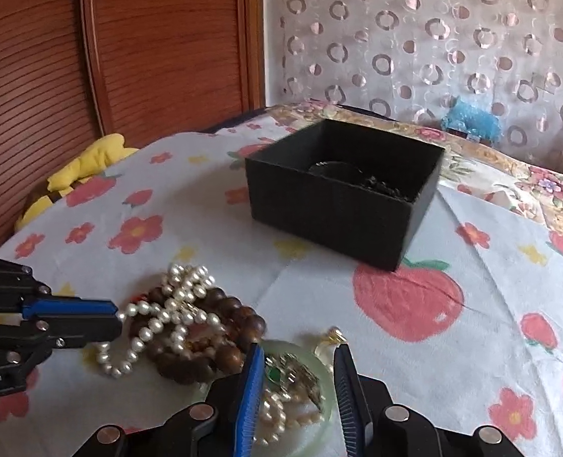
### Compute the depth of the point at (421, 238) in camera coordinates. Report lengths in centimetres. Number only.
23.4

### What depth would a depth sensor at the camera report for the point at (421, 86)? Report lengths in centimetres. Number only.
170.2

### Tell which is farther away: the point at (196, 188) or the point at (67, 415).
point at (196, 188)

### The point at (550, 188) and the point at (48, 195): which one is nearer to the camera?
point at (48, 195)

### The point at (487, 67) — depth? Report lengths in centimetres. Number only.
140.1

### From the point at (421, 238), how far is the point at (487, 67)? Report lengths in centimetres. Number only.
191.8

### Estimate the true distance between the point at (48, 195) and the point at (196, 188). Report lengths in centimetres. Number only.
43.9

